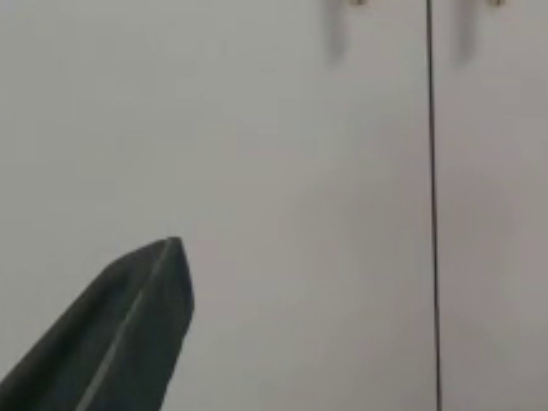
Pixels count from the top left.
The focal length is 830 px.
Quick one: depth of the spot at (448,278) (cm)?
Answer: 62.2
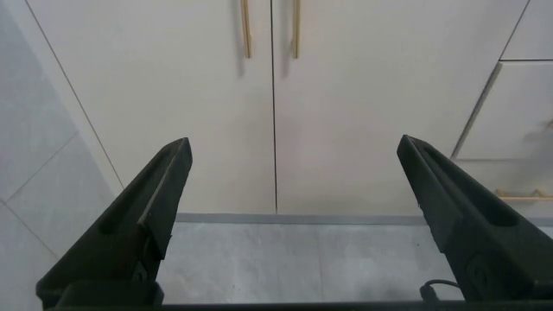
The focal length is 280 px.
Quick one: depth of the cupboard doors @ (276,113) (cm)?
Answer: 57.4
